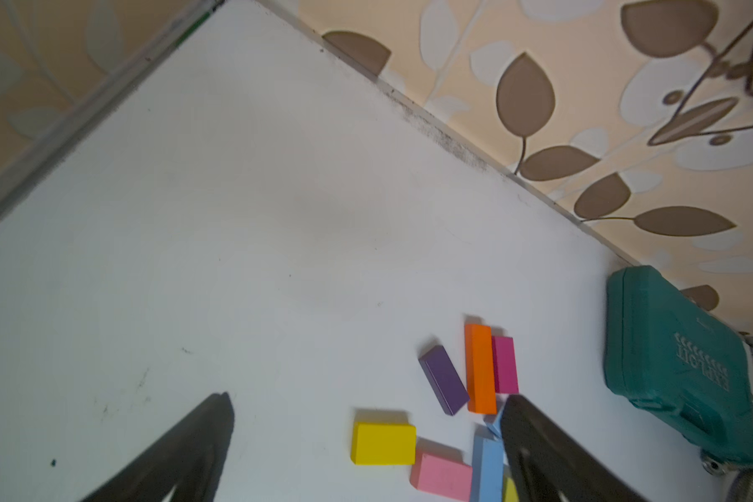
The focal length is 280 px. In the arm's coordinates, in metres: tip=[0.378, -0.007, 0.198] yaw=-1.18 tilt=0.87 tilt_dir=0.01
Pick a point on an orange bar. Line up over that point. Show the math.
Orange bar: pixel (478, 333)
Spot straight below the gripper: (285, 371)
Error right in the picture ≈ 0.213 m
Error up in the picture ≈ 0.033 m
Picture right, in the arm's axes = (cos(yaw), sin(yaw)) = (cos(-1.18), sin(-1.18)) = (0.381, -0.925)
Picture up, in the arm's axes = (-sin(yaw), cos(yaw)) = (0.925, 0.381)
Move = error right × picture right + error up × picture up = 0.213 × (0.381, -0.925) + 0.033 × (0.925, 0.381) = (0.112, -0.184) m
Goal = tip + move = (0.378, -0.007) + (0.112, -0.184) = (0.490, -0.191) m
Distance to move = √(0.112² + (-0.184)²) = 0.215 m
Lined up already (within 0.02 m)? 0.215 ≥ 0.02, so no
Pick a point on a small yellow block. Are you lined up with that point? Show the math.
Small yellow block: pixel (383, 443)
Spot straight below the gripper: (285, 371)
Error right in the picture ≈ 0.089 m
Error up in the picture ≈ -0.059 m
Picture right, in the arm's axes = (cos(yaw), sin(yaw)) = (cos(-1.18), sin(-1.18)) = (0.381, -0.925)
Picture up, in the arm's axes = (-sin(yaw), cos(yaw)) = (0.925, 0.381)
Move = error right × picture right + error up × picture up = 0.089 × (0.381, -0.925) + (-0.059) × (0.925, 0.381) = (-0.021, -0.105) m
Goal = tip + move = (0.378, -0.007) + (-0.021, -0.105) = (0.357, -0.112) m
Distance to move = √((-0.021)² + (-0.105)²) = 0.107 m
Lined up (within 0.02 m)? 0.107 ≥ 0.02, so no
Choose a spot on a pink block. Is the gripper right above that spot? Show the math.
Pink block: pixel (439, 476)
Spot straight below the gripper: (285, 371)
Error right in the picture ≈ 0.147 m
Error up in the picture ≈ -0.091 m
Picture right, in the arm's axes = (cos(yaw), sin(yaw)) = (cos(-1.18), sin(-1.18)) = (0.381, -0.925)
Picture up, in the arm's axes = (-sin(yaw), cos(yaw)) = (0.925, 0.381)
Move = error right × picture right + error up × picture up = 0.147 × (0.381, -0.925) + (-0.091) × (0.925, 0.381) = (-0.028, -0.171) m
Goal = tip + move = (0.378, -0.007) + (-0.028, -0.171) = (0.350, -0.178) m
Distance to move = √((-0.028)² + (-0.171)²) = 0.173 m
Lined up (within 0.02 m)? 0.173 ≥ 0.02, so no
